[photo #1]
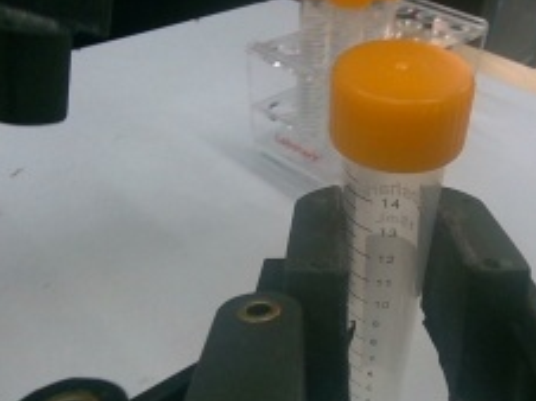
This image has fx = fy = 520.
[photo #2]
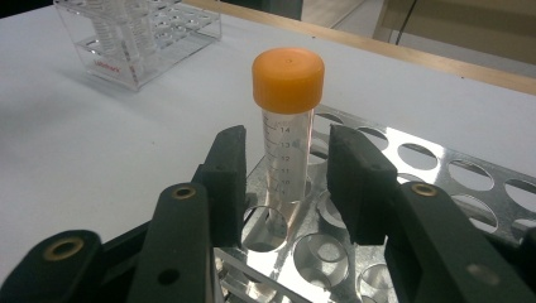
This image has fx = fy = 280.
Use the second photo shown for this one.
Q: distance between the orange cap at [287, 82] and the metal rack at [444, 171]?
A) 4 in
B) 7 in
A
